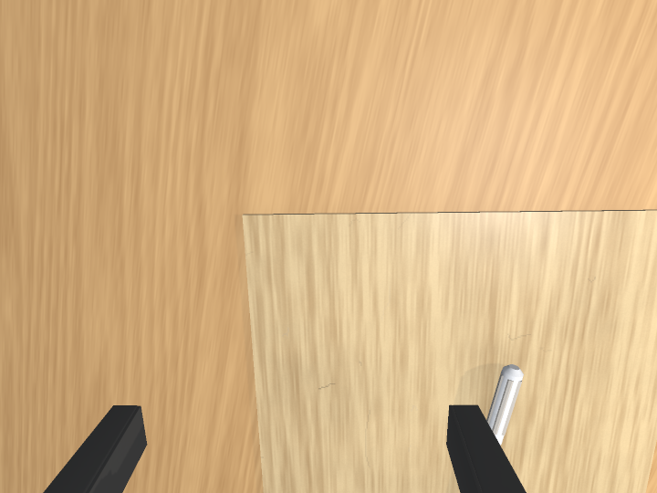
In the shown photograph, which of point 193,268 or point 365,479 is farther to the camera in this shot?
point 365,479

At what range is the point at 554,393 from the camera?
10.64 inches

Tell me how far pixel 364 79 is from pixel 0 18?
0.165m

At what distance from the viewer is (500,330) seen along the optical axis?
26.1 cm

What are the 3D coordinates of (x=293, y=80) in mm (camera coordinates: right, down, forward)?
(-16, -75, 229)

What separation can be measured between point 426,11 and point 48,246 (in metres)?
0.215

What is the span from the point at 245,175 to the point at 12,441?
0.705 feet

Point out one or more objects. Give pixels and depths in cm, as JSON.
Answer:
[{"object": "screwdriver", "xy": [505, 400], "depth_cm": 26.0}]

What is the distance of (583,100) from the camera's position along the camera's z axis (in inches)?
8.92

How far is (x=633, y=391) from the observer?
26.8 centimetres

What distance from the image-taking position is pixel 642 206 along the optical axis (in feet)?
0.787

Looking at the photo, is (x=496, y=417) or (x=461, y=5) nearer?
(x=461, y=5)

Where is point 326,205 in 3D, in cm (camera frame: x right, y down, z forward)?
(-0.1, -2.0, 24.6)

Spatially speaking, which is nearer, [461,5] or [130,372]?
[461,5]

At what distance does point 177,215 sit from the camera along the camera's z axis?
251mm

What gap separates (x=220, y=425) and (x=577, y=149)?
0.772 ft

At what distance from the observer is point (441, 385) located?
10.71 inches

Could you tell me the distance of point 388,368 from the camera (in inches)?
10.64
